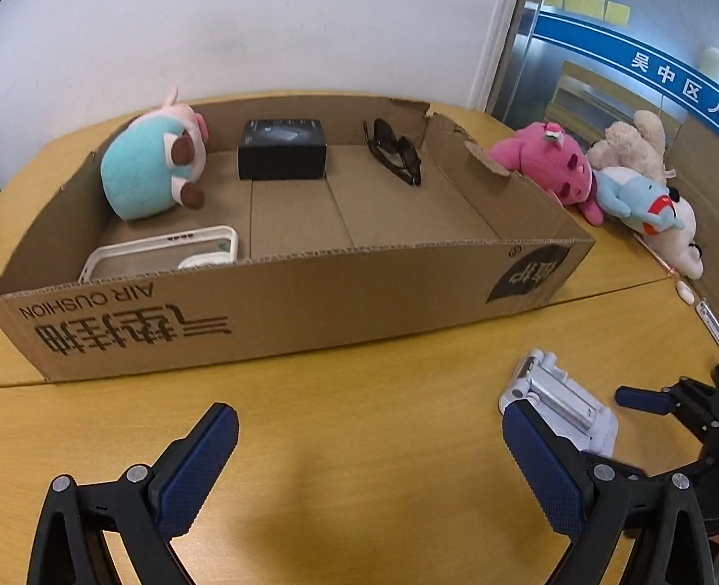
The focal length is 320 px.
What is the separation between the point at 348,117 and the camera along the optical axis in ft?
1.362

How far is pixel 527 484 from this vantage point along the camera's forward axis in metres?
0.157

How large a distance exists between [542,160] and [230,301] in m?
0.485

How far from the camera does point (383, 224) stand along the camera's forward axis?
0.309m

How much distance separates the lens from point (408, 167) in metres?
0.379

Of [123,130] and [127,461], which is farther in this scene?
[123,130]

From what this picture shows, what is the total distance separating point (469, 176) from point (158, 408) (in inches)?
15.62

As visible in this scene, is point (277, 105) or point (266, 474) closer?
point (266, 474)

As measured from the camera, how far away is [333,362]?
20.6cm

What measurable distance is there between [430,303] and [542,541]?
0.579 ft

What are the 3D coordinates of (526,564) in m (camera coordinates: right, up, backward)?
(0.100, -0.161, -0.119)

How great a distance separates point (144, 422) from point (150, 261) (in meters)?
0.140

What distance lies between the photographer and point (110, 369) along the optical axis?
15.8 centimetres

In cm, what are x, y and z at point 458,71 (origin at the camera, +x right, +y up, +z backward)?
(29.9, 69.3, -79.3)

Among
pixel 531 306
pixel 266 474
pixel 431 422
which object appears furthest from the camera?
pixel 531 306

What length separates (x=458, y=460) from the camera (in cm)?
16.8

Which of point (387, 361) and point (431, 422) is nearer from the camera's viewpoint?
point (431, 422)

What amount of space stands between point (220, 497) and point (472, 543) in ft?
0.470

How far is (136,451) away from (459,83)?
1.116m

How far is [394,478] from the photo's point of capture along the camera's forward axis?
15.8 cm

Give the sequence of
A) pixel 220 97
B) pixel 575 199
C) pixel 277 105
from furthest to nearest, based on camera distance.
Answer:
1. pixel 220 97
2. pixel 575 199
3. pixel 277 105

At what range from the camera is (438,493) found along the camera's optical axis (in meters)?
0.153

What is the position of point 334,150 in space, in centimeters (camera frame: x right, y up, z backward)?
(-3.7, 20.2, -42.2)
